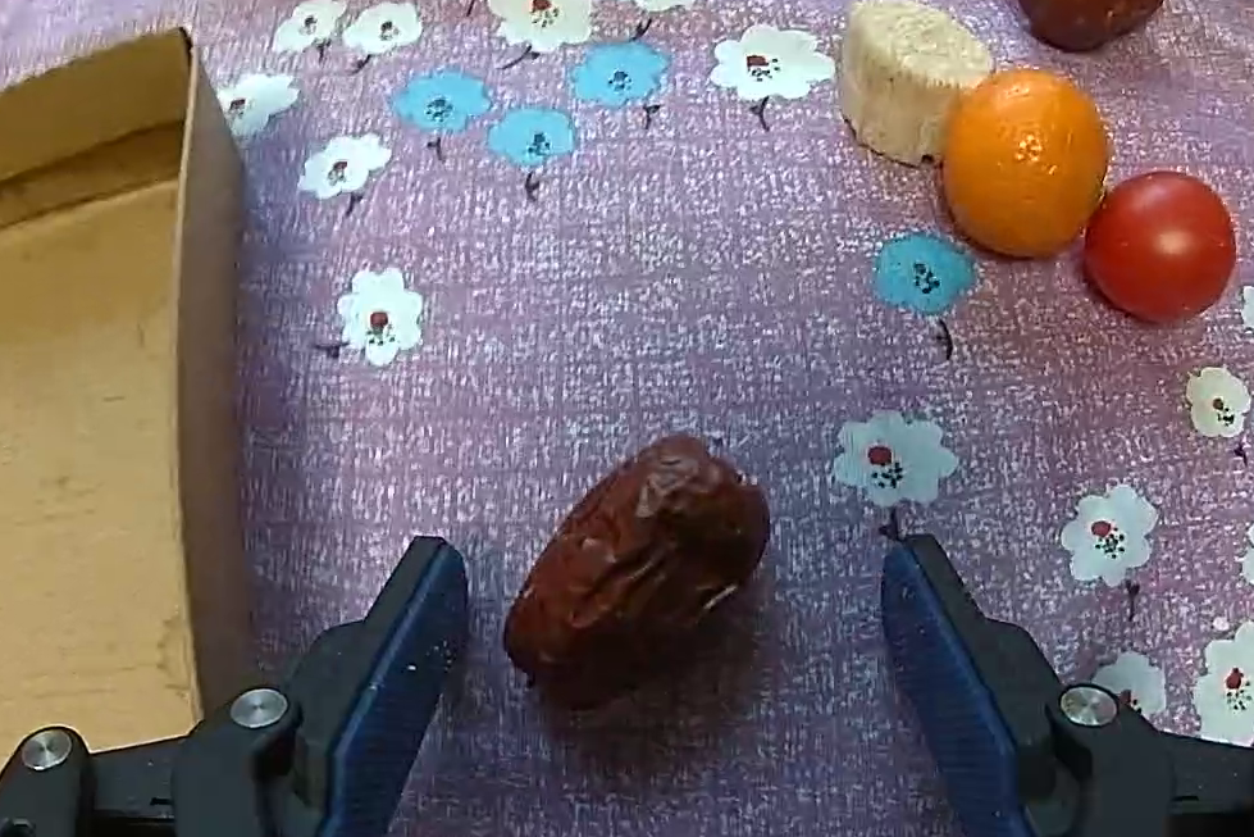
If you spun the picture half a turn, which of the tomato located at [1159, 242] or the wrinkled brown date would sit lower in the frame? the tomato
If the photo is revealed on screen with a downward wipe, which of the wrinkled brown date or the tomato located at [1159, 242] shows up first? the tomato
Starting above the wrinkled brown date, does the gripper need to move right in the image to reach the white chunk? yes
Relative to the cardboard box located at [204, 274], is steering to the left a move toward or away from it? toward
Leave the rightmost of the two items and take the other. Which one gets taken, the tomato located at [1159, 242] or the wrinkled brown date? the wrinkled brown date
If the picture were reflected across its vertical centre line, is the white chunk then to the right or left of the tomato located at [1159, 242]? right
